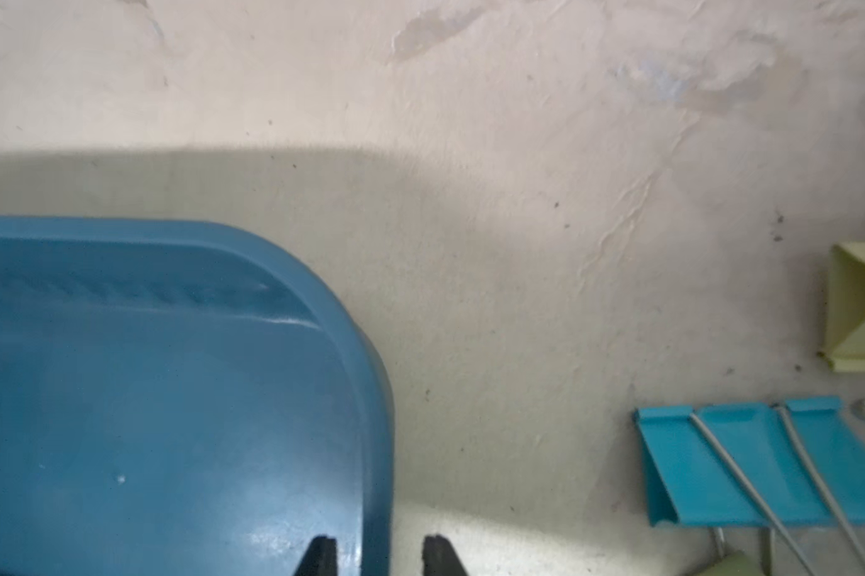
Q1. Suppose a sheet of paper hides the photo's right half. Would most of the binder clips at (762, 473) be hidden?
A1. yes

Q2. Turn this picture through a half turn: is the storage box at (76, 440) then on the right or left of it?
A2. right

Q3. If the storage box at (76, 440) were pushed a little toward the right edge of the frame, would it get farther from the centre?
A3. no

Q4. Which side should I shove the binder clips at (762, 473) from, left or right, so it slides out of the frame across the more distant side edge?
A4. right

